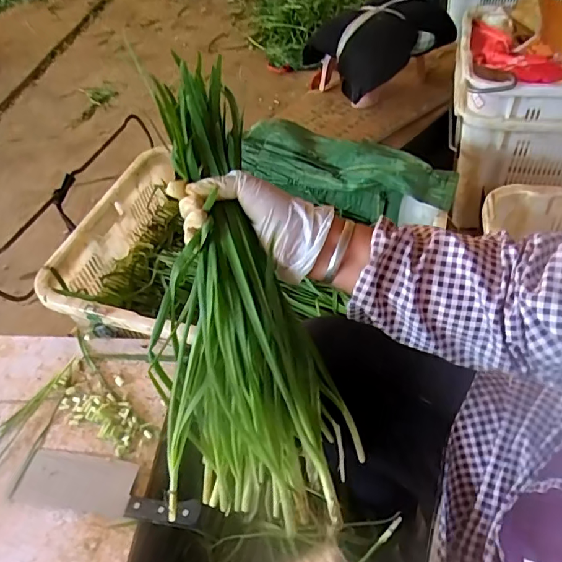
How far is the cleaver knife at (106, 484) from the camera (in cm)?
60.7
